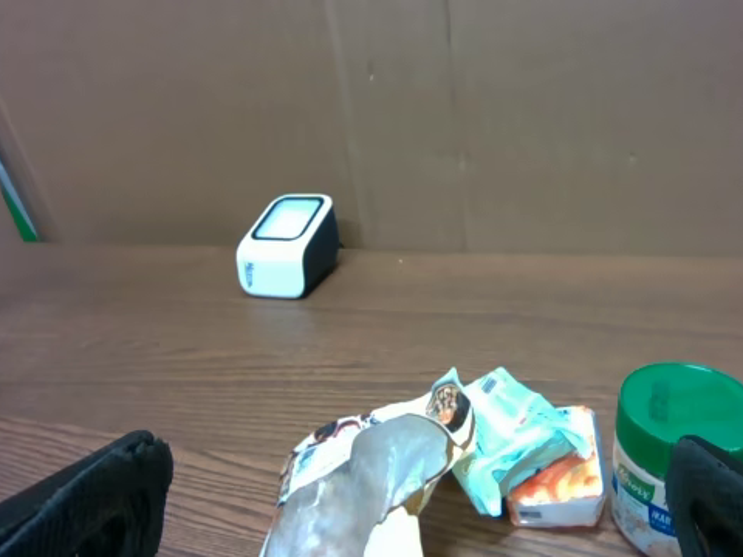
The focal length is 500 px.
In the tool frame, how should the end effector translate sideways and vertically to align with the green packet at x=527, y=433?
It's 0.054 m to the right and 0.125 m down in the gripper's frame.
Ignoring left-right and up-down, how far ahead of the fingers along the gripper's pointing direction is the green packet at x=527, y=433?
Around 0.146 m to go.
